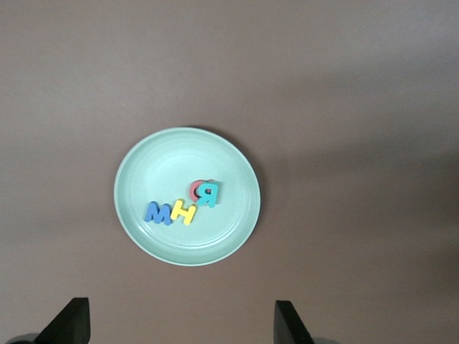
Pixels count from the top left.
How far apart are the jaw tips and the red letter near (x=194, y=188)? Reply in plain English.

I estimate 28.1 centimeters.

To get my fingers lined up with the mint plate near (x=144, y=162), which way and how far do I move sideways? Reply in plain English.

It's 7.0 centimeters to the left.

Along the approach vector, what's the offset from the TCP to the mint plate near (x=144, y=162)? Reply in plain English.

Looks like 27.5 centimeters.

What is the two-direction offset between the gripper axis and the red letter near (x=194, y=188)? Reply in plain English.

Move 0.1 centimeters to the left and 5.1 centimeters up.

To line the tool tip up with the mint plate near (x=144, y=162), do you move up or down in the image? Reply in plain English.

That's a move up.

